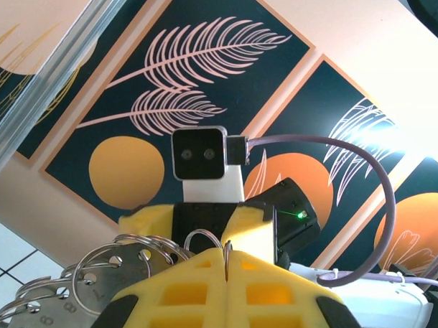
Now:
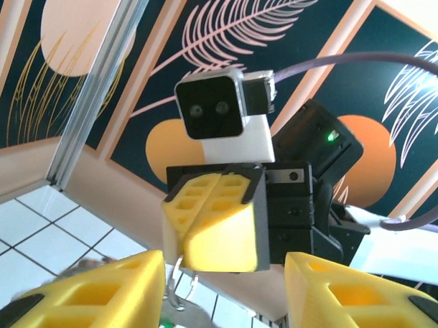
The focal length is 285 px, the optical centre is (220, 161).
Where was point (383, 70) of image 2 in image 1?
[327, 117]
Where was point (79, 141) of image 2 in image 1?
[9, 146]
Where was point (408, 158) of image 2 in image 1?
[342, 197]
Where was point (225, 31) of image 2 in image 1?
[189, 58]
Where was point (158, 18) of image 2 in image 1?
[123, 33]
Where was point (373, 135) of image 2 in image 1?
[315, 173]
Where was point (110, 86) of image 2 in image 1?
[59, 92]
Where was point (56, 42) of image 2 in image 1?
[5, 33]
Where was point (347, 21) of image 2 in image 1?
[300, 69]
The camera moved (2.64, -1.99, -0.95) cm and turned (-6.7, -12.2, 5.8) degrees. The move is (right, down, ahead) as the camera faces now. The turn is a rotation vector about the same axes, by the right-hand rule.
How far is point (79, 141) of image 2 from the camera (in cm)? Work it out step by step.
Match in image 1: (9, 146)
Lens distortion: small
With the camera's turn undone = (9, 146) rotated by (6.7, 12.2, -5.8) degrees = (88, 132)
Disparity in x = 88 - 79 = 9 px, too small to triangulate
Estimated depth ≈ 72.9 cm
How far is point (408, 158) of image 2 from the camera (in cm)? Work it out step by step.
Match in image 1: (342, 197)
Lens distortion: small
With the camera's turn undone = (342, 197) rotated by (6.7, 12.2, -5.8) degrees = (423, 149)
Disparity in x = 423 - 408 = 15 px
Pixels from centre = 423 - 220 = 203 px
Depth = (focal length × move right - pixels from centre × move ahead) / disparity = (285 × 2.64 - 203 × (-0.95)) / 15 = (752.4 - (-192.85)) / 15 = 945.25 / 15 = 63.0 cm
